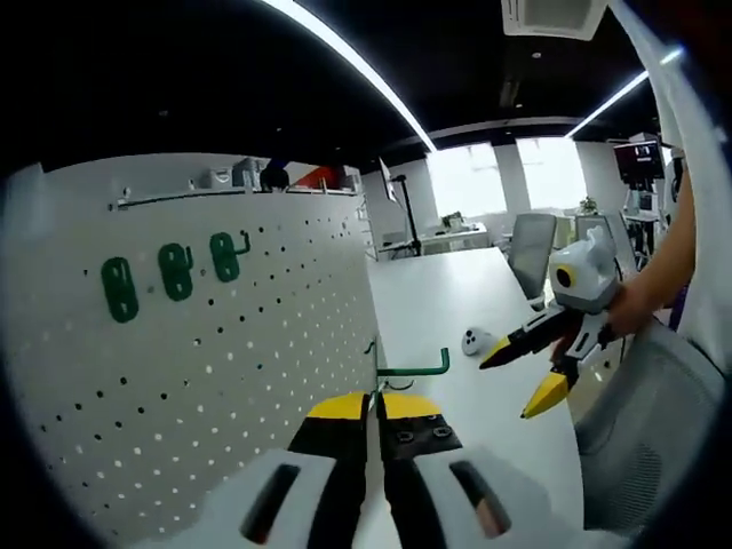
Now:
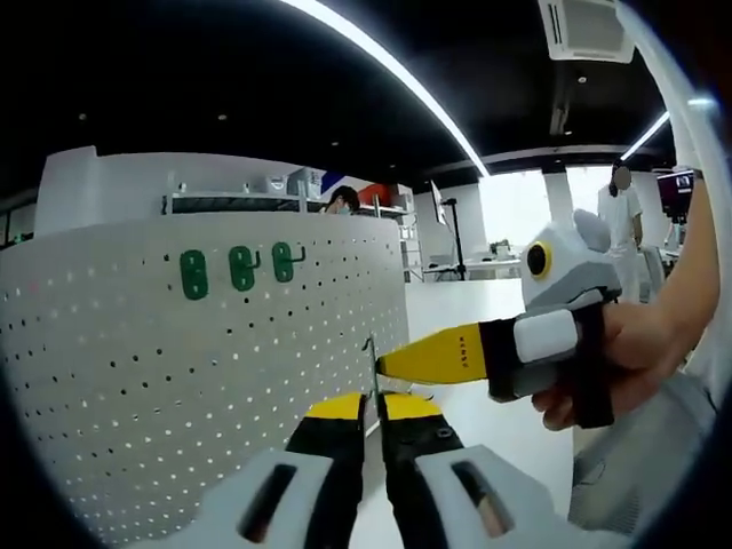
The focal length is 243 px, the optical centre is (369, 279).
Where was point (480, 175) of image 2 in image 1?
[428, 150]
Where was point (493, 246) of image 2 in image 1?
[445, 219]
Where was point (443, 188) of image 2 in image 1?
[391, 166]
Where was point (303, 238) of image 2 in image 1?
[246, 225]
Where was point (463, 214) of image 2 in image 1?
[413, 190]
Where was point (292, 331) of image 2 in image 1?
[247, 339]
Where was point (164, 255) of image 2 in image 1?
[83, 270]
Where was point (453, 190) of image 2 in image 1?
[401, 167]
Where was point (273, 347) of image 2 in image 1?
[228, 362]
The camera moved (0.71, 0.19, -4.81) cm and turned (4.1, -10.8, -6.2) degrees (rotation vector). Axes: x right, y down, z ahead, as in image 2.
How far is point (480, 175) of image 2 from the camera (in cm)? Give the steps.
Match in image 1: (428, 150)
Lens distortion: too large to triangulate
Estimated depth ≈ 490.0 cm
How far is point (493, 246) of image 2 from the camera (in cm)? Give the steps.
Match in image 1: (445, 219)
Lens distortion: too large to triangulate
Estimated depth ≈ 362.0 cm
